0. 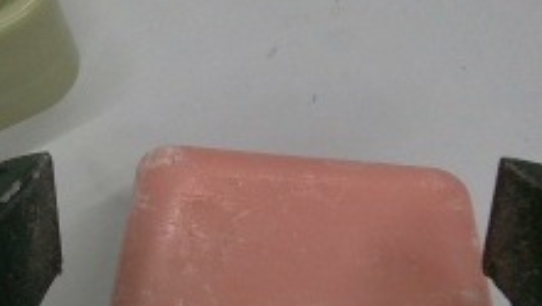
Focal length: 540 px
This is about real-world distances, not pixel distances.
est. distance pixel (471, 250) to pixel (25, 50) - 4.7 inches.
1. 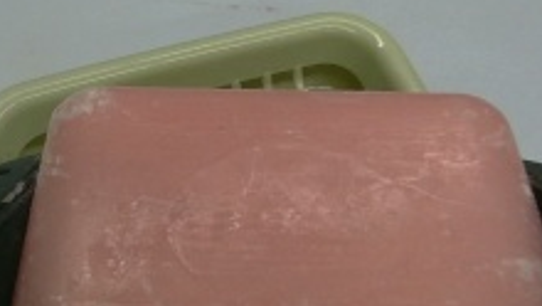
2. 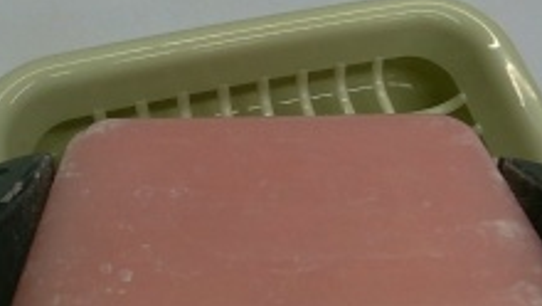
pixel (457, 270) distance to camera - 2.7 inches.
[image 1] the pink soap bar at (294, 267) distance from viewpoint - 2.7 inches.
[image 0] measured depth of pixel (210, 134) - 6.1 inches.
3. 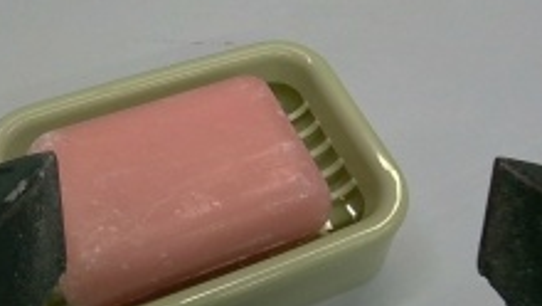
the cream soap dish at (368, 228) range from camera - 6.2 inches.
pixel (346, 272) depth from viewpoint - 6.5 inches.
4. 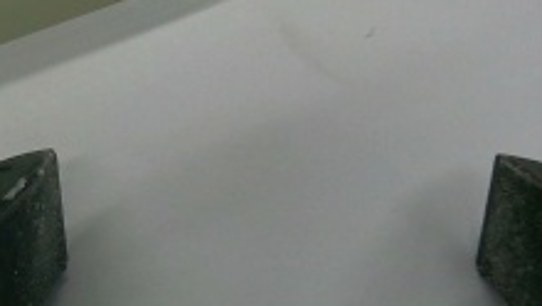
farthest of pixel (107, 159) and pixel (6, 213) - Pixel (107, 159).
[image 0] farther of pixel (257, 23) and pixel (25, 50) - Pixel (257, 23).
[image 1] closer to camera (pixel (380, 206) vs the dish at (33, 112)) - Pixel (380, 206).
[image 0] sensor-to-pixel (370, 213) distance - 4.5 inches.
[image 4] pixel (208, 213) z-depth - 4.1 inches.
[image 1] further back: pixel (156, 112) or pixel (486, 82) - Pixel (486, 82).
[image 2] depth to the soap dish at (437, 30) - 5.1 inches.
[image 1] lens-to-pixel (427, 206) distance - 3.0 inches.
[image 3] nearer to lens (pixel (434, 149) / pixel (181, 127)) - Pixel (181, 127).
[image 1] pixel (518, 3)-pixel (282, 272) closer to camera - Pixel (282, 272).
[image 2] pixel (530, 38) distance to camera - 6.7 inches.
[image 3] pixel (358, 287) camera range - 7.1 inches.
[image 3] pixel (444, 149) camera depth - 8.5 inches.
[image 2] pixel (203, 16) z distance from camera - 6.3 inches.
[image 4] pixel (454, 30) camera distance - 5.2 inches.
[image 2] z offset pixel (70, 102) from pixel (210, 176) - 1.5 inches.
